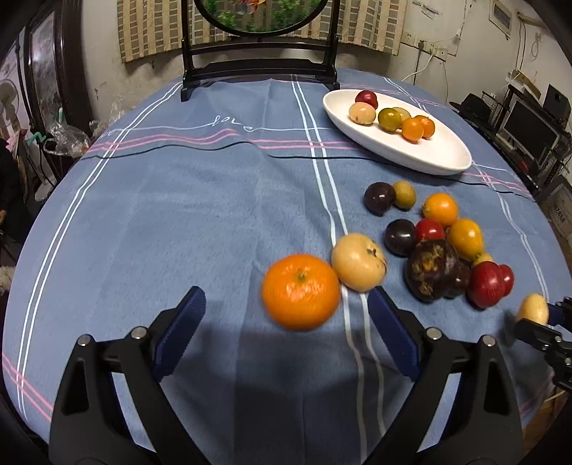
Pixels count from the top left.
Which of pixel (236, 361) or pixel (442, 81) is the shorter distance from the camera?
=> pixel (236, 361)
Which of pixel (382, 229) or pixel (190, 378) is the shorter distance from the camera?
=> pixel (190, 378)
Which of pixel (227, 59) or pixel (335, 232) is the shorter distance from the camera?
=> pixel (335, 232)
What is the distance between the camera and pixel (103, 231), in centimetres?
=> roughly 16.0 cm
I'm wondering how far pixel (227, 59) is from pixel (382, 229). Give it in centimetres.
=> roughly 116.6 cm
